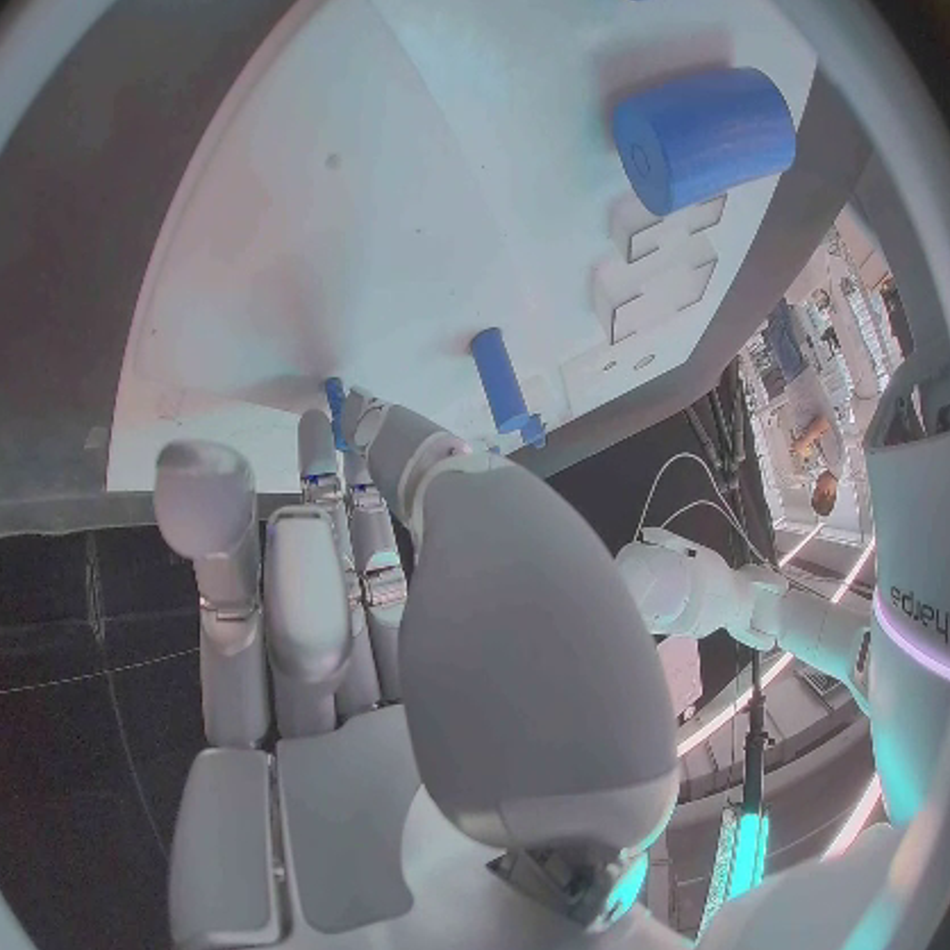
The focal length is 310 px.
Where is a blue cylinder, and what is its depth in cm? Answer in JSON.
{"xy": [492, 360], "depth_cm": 13.4}
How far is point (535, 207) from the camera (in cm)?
9.0
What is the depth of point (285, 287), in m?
0.089
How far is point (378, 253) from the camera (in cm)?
9.2
